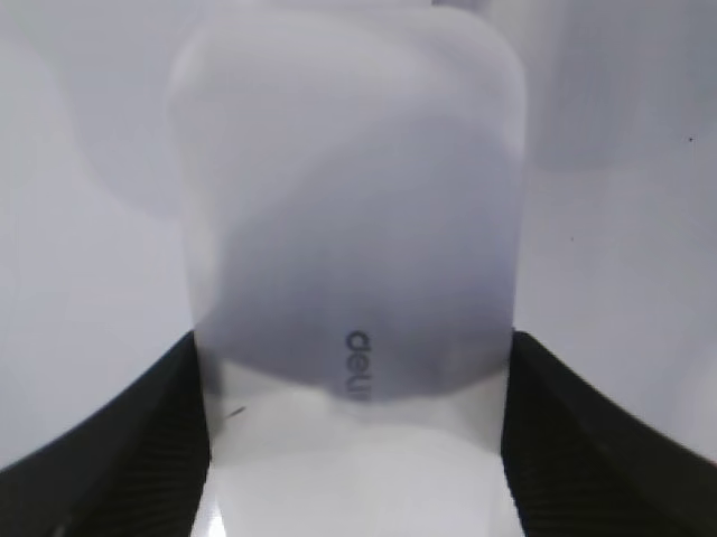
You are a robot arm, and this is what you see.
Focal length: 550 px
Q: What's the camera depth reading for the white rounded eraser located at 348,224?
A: approx. 0.102 metres
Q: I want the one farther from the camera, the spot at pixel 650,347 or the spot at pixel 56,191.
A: the spot at pixel 650,347
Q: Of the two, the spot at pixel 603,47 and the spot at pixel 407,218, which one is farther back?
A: the spot at pixel 603,47
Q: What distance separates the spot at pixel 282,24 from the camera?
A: approx. 0.099 metres
